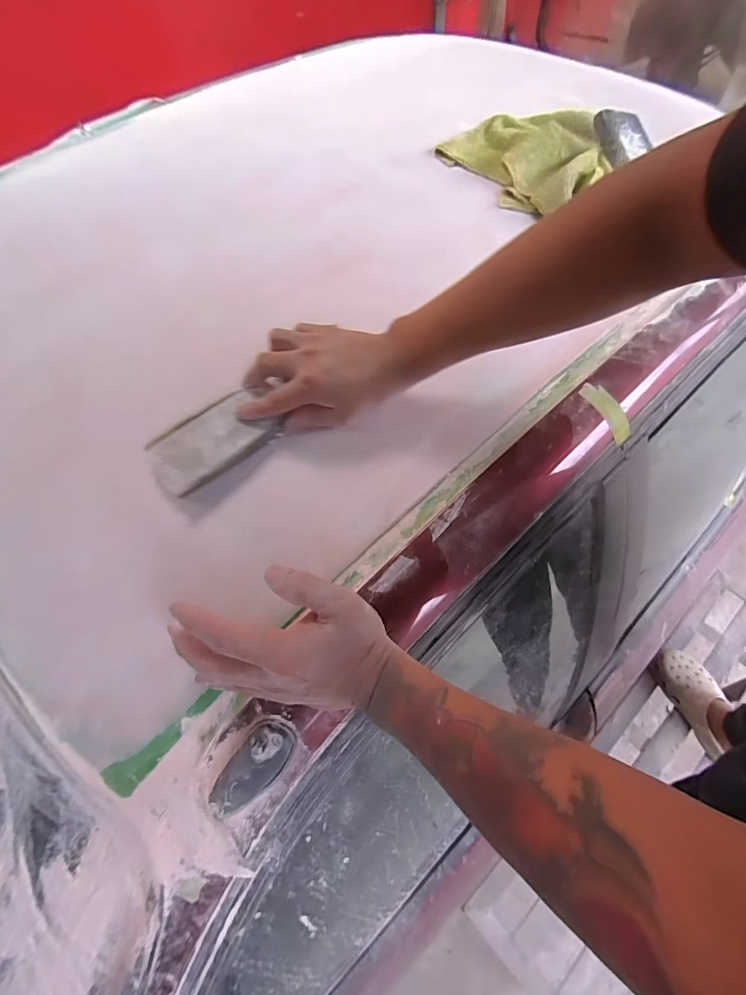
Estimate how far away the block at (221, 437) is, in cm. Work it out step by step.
Endpoints: (162, 492), (277, 417)
Actual size: about 13.0 cm
Apparent size = sqrt((277 - 162)^2 + (492 - 417)^2) = 137 px
Focal length: about 420 px
Distance from the camera = focal length * actual size / apparent size = 420 * 13.0 / 137 = 39.9 cm
